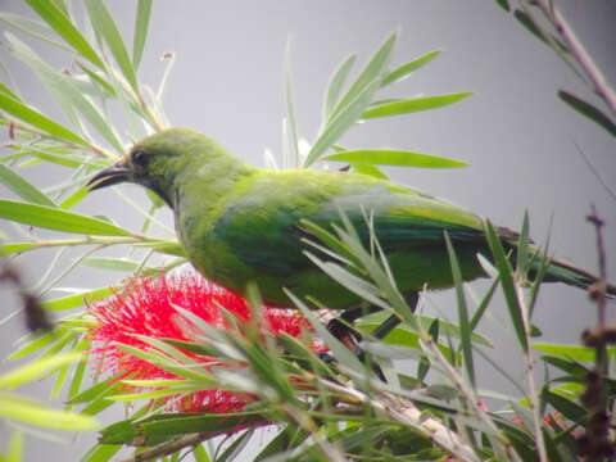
the red bottlebrush flower physical width = 5.3 cm
longest extent of the green leaf at <177, 426> = 5.7 cm
physical length of the narrow leaf at <461, 312> = 4.7 cm
the green leaf at <177, 426> - width = 0.7 cm
max dimension of the red bottlebrush flower = 9.1 cm
